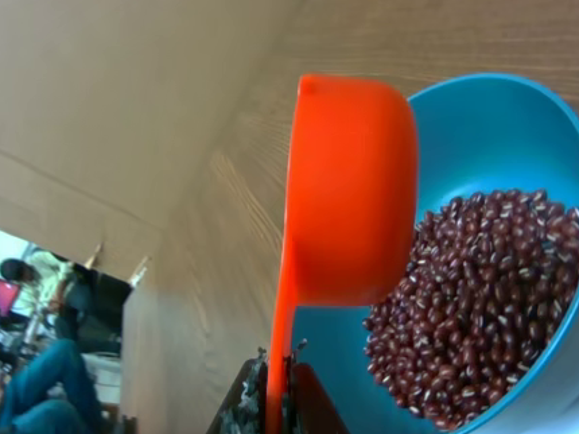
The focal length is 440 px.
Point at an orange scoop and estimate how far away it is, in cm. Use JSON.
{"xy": [353, 146], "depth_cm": 9.6}
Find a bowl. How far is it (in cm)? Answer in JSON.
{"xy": [502, 135], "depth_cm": 20.8}
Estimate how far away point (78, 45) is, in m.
0.80
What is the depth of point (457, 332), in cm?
19.8
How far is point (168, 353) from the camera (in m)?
0.64
